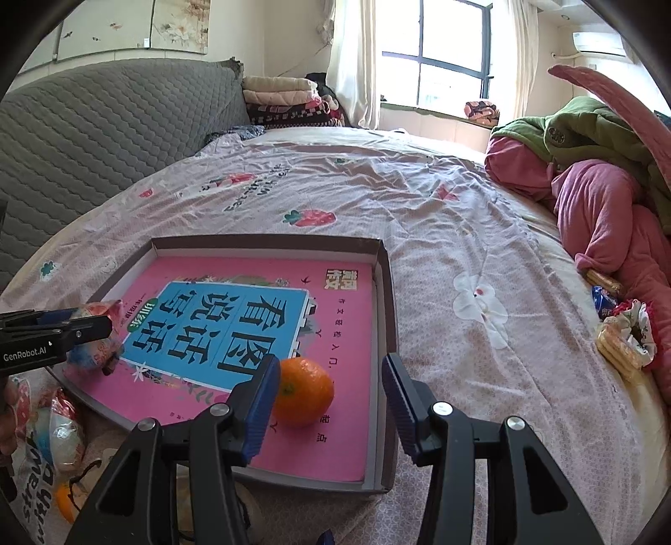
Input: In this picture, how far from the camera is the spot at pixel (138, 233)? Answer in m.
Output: 0.334 m
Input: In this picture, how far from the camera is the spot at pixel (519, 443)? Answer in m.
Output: 0.052 m
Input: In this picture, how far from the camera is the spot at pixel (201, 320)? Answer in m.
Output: 0.208 m
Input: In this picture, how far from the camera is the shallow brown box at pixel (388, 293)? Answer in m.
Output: 0.198 m
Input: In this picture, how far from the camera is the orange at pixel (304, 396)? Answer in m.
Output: 0.127 m
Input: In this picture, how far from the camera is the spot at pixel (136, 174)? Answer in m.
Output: 0.674 m
